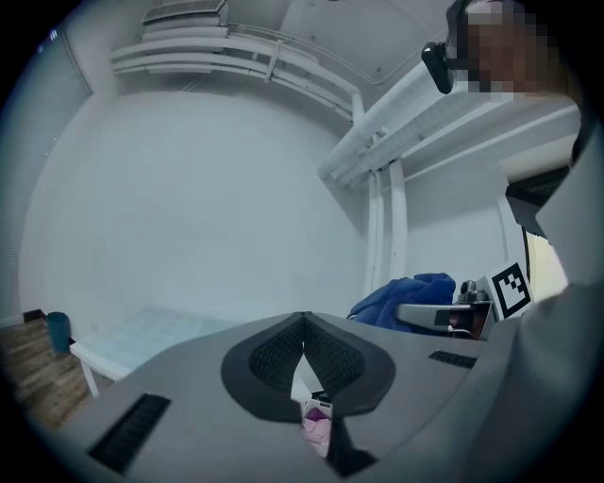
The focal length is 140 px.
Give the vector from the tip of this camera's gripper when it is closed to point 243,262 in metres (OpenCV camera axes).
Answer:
(-0.379, 0.077, 0.750)

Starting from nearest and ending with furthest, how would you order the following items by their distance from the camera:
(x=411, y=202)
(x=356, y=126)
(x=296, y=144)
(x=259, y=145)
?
(x=356, y=126) → (x=411, y=202) → (x=259, y=145) → (x=296, y=144)

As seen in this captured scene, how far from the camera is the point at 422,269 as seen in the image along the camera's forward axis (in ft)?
2.392

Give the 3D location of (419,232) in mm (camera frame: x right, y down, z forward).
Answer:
(781, -65, 795)

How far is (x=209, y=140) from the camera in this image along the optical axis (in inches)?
33.77

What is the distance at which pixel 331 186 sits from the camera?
123.0 cm

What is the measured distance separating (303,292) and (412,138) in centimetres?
122.2

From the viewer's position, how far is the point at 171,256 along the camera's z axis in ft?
2.245

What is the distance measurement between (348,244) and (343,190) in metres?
0.527

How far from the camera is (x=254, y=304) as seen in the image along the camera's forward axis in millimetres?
841

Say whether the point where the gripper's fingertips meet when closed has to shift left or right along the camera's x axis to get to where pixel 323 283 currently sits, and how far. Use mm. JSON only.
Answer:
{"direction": "right", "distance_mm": 150}

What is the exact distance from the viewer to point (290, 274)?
96.6 centimetres

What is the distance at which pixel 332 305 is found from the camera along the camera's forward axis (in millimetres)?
1056

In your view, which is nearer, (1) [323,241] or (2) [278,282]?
(2) [278,282]

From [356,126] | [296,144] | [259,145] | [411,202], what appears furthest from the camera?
[296,144]

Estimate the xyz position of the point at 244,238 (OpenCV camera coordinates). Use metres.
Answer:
(-0.373, -0.027, 0.885)

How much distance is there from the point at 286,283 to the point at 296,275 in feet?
0.298

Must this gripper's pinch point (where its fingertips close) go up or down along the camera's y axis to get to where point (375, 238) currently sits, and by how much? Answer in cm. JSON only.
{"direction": "up", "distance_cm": 8.0}

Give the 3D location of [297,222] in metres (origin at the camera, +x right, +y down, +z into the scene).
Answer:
(-0.035, -0.150, 1.048)

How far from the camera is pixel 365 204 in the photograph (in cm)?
131.8

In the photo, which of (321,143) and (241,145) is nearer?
(241,145)

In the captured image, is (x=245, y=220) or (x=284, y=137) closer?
(x=245, y=220)

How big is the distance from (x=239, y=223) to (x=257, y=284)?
0.416 meters

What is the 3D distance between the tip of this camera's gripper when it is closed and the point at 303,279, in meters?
0.912

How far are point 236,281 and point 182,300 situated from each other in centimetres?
36.0

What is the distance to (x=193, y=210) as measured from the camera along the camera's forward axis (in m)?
0.777

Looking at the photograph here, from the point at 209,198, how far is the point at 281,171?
581 mm
